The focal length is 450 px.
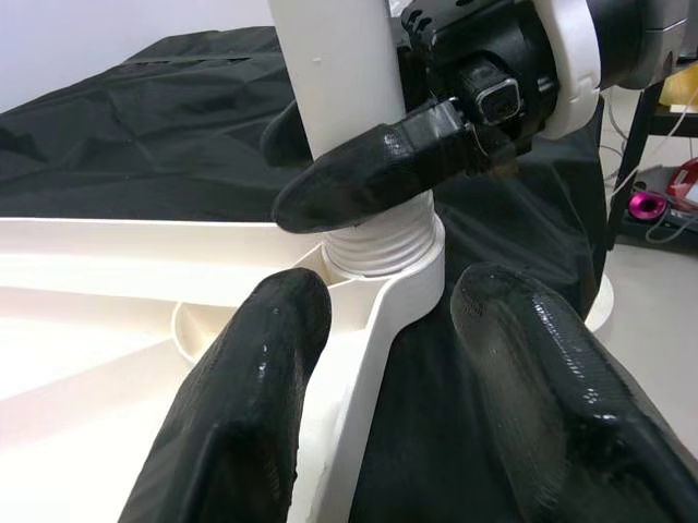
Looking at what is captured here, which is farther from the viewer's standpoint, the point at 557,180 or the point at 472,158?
the point at 557,180

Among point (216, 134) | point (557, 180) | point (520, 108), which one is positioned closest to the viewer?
point (520, 108)

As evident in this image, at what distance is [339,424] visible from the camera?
136 mm

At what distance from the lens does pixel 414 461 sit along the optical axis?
0.15 metres

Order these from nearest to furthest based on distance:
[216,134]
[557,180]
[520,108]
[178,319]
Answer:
[520,108], [178,319], [557,180], [216,134]

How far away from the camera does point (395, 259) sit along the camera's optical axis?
176 mm

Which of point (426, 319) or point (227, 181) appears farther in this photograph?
point (227, 181)

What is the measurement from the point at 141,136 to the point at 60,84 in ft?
0.89

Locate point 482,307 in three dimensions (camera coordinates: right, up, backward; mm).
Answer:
(24, -9, -83)

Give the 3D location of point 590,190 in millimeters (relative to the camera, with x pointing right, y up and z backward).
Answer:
(134, 38, -248)

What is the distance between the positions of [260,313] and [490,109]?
3.82 inches

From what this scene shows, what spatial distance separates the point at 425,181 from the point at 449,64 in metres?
0.04

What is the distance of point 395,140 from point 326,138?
2.8 centimetres

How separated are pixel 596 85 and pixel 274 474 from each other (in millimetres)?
142

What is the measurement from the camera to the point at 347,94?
0.14m

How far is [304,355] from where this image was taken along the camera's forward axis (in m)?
0.08

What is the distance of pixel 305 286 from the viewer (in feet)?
0.30

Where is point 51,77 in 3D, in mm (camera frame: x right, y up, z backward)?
(-372, 221, -545)

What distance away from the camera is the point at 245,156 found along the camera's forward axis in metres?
0.34

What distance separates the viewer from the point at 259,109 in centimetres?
39.7

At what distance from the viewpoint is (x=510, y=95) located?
130mm

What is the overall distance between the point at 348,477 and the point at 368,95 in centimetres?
12.4

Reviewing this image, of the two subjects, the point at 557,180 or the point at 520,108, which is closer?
the point at 520,108
